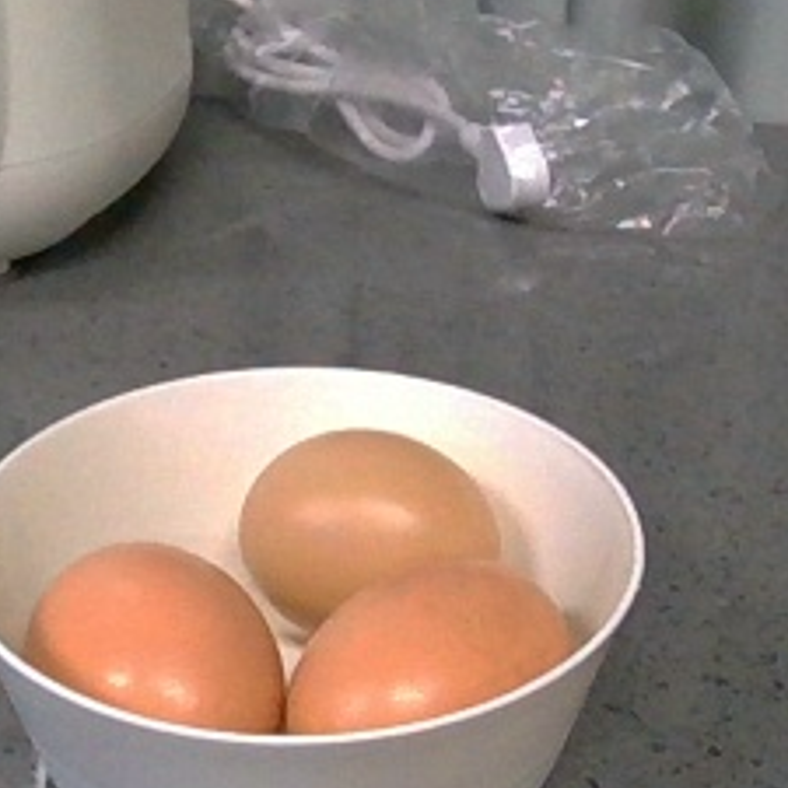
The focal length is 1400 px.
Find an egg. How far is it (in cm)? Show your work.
Position in the image: (138, 625)
Opposite edges: (42, 593), (282, 673)
Apparent size = sqrt((282 - 42)^2 + (673 - 593)^2) = 253 px
Actual size ≈ 4.3 cm
Depth = focal length * actual size / apparent size = 1400 * 4.3 / 253 = 23.8 cm
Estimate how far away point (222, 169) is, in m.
0.557
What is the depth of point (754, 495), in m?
0.350
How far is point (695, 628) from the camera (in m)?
0.300
